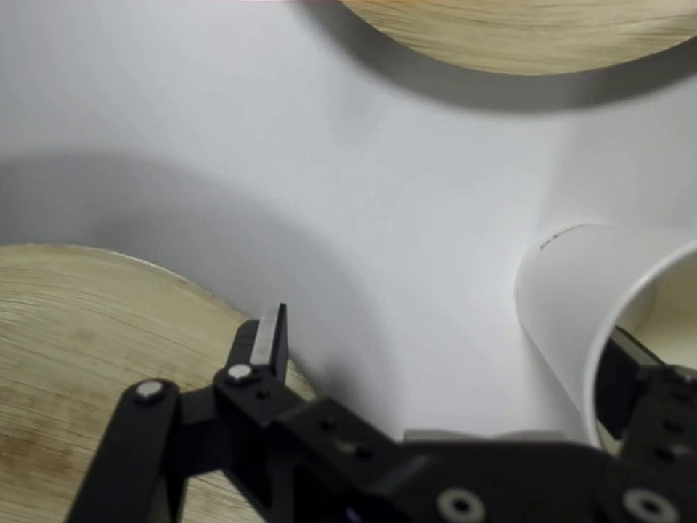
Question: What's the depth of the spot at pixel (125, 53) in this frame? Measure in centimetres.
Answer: 19.0 centimeters

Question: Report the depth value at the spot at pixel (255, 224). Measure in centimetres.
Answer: 20.5 centimeters

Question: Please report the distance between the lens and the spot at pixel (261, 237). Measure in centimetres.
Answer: 20.6 centimeters

